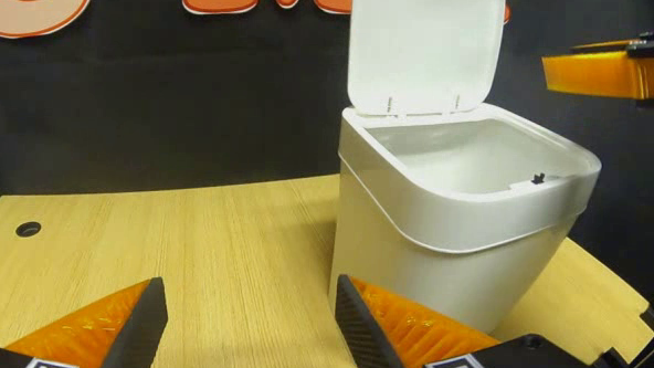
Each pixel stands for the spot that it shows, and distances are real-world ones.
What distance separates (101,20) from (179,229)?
0.430 meters

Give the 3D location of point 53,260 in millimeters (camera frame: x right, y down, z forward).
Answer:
(-445, 169, 455)

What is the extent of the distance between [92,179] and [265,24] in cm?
47.0

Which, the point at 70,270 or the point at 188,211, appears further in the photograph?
the point at 188,211

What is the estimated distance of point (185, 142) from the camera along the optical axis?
0.594 meters

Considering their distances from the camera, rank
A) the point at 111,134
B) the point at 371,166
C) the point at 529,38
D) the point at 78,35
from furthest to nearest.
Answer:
1. the point at 529,38
2. the point at 111,134
3. the point at 78,35
4. the point at 371,166

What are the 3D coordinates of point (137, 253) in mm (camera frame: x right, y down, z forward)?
(-306, 143, 520)

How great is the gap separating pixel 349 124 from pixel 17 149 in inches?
24.14

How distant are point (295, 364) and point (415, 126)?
0.347 metres

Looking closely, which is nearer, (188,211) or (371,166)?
(371,166)

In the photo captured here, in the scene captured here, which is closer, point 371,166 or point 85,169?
point 371,166

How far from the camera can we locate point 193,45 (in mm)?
483

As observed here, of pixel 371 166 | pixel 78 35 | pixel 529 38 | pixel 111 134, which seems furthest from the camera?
pixel 529 38

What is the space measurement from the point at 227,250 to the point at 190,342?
0.680 ft

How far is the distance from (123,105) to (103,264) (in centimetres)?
30.9

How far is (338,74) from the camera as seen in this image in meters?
0.607

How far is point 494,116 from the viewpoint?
0.377 metres

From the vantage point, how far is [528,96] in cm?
77.6

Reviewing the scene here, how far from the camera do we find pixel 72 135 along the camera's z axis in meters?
0.503

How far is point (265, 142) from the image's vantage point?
0.652m

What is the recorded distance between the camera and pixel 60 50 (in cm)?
39.6

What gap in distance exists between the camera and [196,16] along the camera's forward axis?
0.451m

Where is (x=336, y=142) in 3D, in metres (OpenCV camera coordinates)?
(0.020, -0.094, 0.706)
